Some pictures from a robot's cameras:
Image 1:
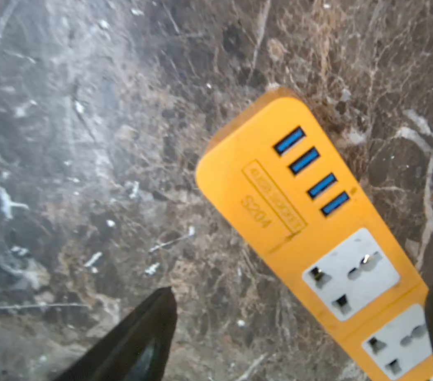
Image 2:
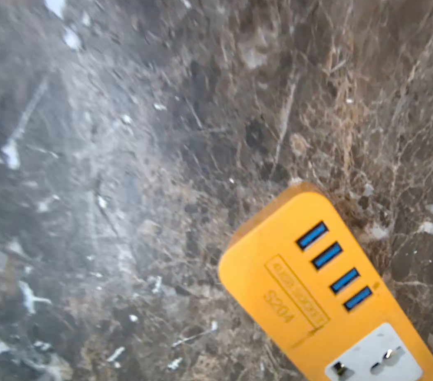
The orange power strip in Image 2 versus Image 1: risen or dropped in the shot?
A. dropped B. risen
A. dropped
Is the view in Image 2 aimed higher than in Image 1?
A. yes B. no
A. yes
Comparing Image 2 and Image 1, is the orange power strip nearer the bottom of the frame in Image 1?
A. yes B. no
B. no
